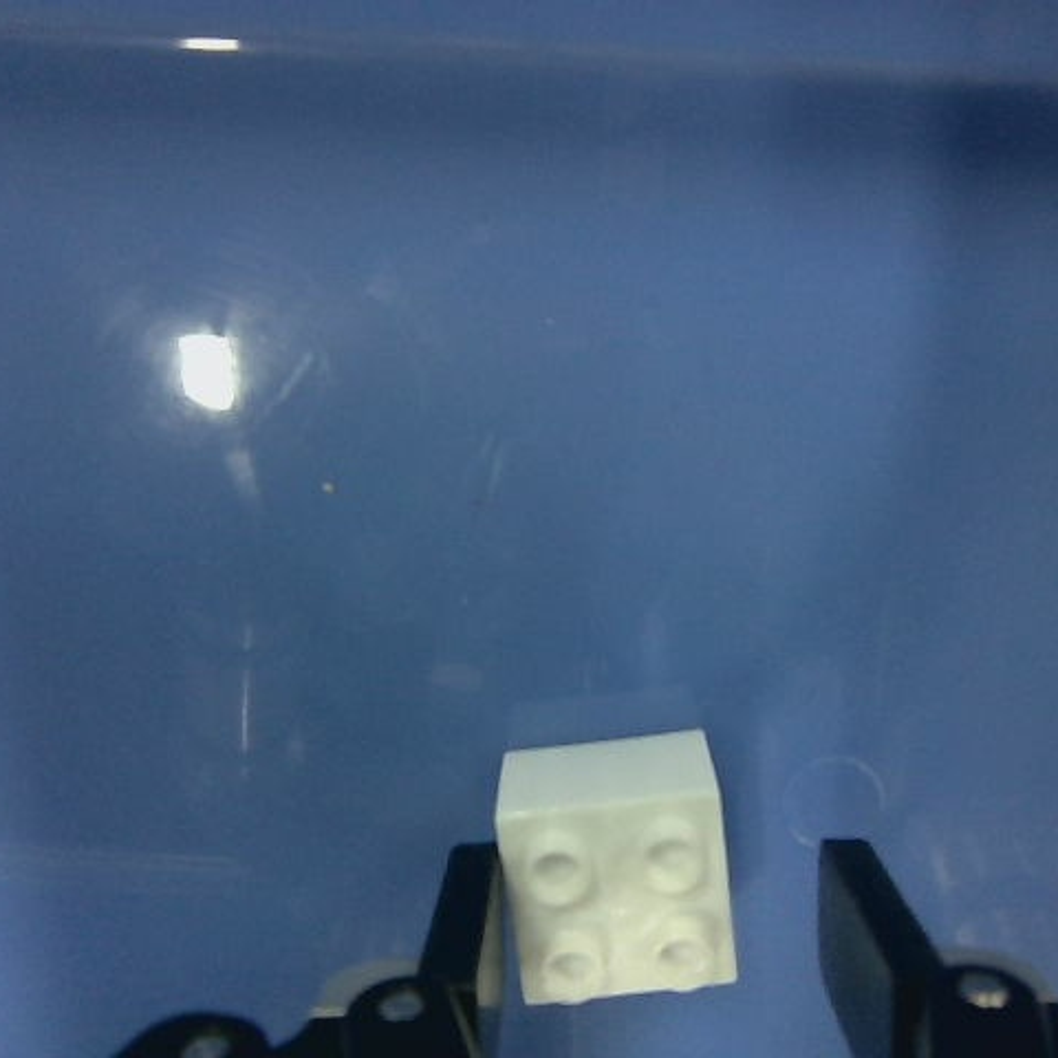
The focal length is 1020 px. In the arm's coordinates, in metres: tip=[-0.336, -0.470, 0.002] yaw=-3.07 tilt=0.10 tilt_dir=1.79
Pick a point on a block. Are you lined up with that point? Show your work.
Block: at (609, 827)
Spot straight below the gripper: (658, 899)
Error right in the image ≈ -0.008 m
Error up in the image ≈ 0.019 m
Image right, in the arm's axes = (cos(yaw), sin(yaw)) = (cos(-3.07), sin(-3.07)) = (-0.997, -0.072)
Image up, in the arm's axes = (-sin(yaw), cos(yaw)) = (0.072, -0.997)
Move = error right · image right + error up · image up = -0.008 · (-0.997, -0.072) + 0.019 · (0.072, -0.997) = (0.009, -0.018) m
Target = tip + move = (-0.336, -0.470) + (0.009, -0.018) = (-0.327, -0.488) m
Distance to move = √(0.009² + (-0.018)²) = 0.02012 m
Lined up (within 0.02 m)? 0.02012 ≥ 0.02, so no
